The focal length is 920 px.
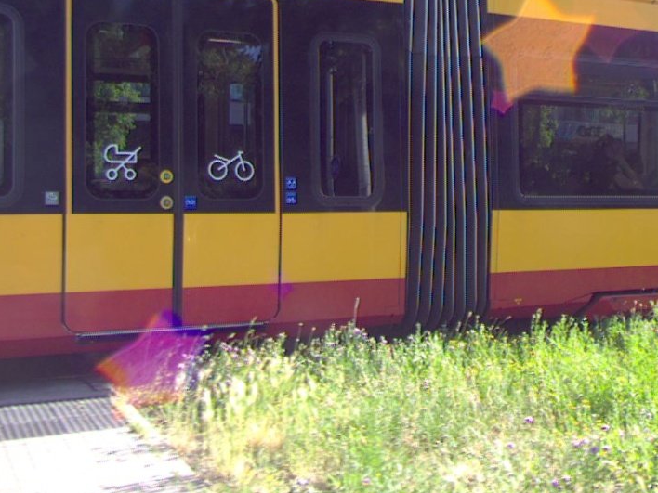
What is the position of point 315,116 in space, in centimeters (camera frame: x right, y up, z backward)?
(-10, 97, -705)

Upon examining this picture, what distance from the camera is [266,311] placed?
6.85 m

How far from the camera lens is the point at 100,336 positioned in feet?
21.1

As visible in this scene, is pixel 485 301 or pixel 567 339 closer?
pixel 567 339

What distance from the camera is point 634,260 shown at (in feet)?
27.2

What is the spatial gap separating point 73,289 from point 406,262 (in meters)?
2.53

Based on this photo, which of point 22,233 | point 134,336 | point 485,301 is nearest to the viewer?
point 22,233

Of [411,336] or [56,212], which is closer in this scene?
[56,212]

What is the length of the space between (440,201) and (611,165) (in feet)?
5.98

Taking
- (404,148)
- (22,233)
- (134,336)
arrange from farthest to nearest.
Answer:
(404,148), (134,336), (22,233)

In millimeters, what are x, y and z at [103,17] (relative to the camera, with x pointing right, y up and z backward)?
(-1515, 1490, -6209)

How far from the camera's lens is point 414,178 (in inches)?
285

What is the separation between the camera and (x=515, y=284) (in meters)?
7.77

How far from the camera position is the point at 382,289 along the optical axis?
736cm

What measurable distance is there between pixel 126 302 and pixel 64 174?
94 centimetres

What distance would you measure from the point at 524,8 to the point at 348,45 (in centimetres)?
168

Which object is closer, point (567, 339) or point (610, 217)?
point (567, 339)

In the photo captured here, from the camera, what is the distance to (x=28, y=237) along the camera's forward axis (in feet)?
20.2

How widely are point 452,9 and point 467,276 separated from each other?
2168 millimetres

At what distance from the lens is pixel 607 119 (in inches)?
321

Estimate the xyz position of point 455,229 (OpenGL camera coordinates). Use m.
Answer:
(1.05, 0.14, -7.46)

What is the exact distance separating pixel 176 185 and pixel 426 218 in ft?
6.70

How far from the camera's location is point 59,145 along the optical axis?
20.5 feet
